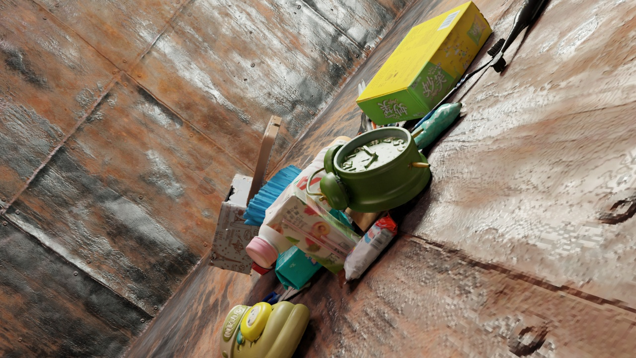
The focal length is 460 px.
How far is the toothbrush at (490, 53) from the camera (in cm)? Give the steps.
Opposite edges: (503, 38), (413, 131)
Real size across the view ≈ 19.0 cm
Apparent size = √((503 - 413)² + (131 - 38)²) = 129 px
Distance from the camera = focal length × real size / apparent size = 460 × 19.0 / 129 = 67.8 cm
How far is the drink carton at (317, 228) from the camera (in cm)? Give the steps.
Opposite edges: (274, 202), (347, 255)
Real size across the view ≈ 11.2 cm
Apparent size = √((347 - 274)² + (255 - 202)²) = 90 px
Distance from the camera = focal length × real size / apparent size = 460 × 11.2 / 90 = 57.2 cm
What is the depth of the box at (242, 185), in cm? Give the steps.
Opposite edges: (272, 115), (239, 272)
Real size across the view ≈ 29.4 cm
Apparent size = √((272 - 239)² + (272 - 115)²) = 160 px
Distance from the camera = focal length × real size / apparent size = 460 × 29.4 / 160 = 84.5 cm
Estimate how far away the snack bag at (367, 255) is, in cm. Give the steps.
Opposite edges: (394, 221), (340, 286)
Real size across the view ≈ 9.6 cm
Apparent size = √((394 - 340)² + (286 - 221)²) = 85 px
Distance from the camera = focal length × real size / apparent size = 460 × 9.6 / 85 = 52.0 cm
